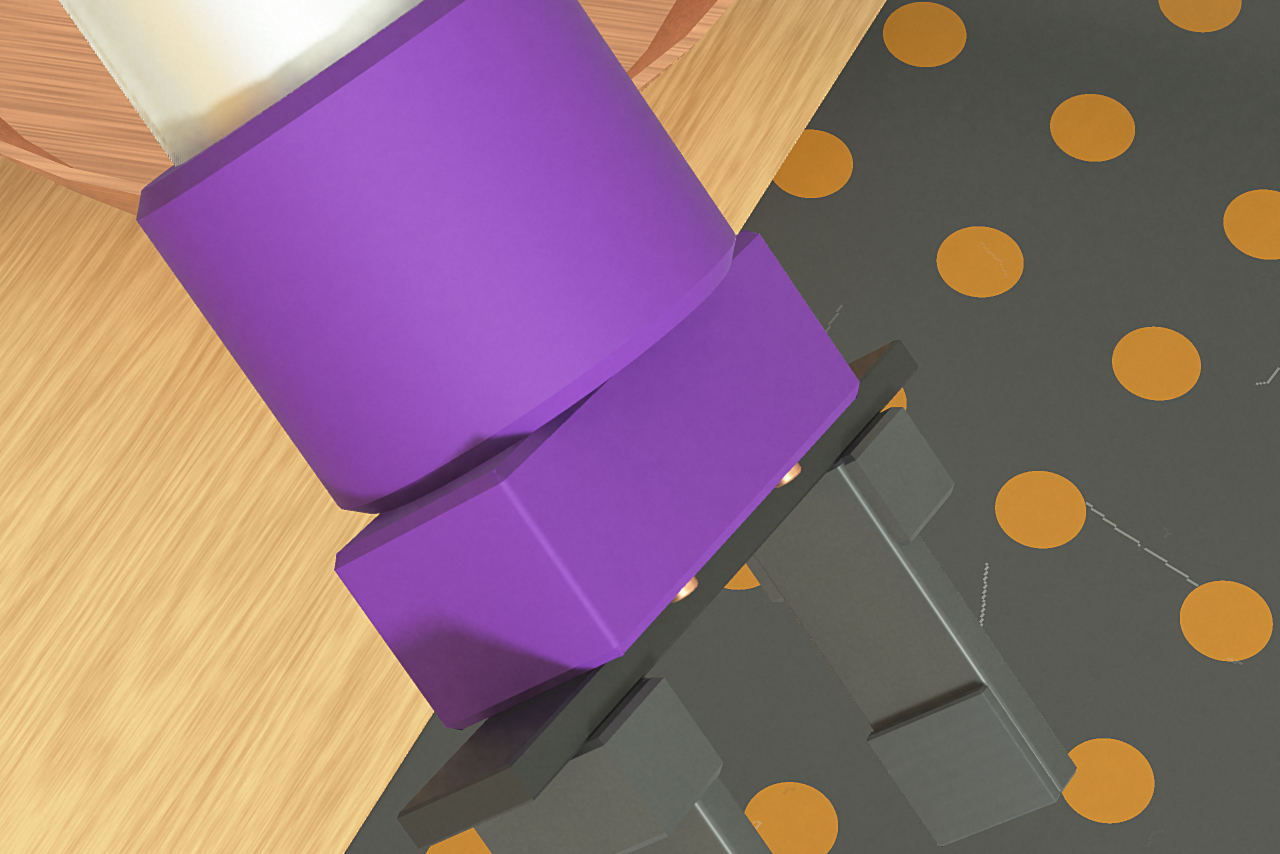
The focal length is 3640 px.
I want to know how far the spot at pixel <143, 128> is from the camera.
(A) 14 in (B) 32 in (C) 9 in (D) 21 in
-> (B) 32 in
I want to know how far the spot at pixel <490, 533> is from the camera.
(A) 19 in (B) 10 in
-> (A) 19 in
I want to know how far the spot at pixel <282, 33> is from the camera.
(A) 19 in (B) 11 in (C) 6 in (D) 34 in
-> (A) 19 in
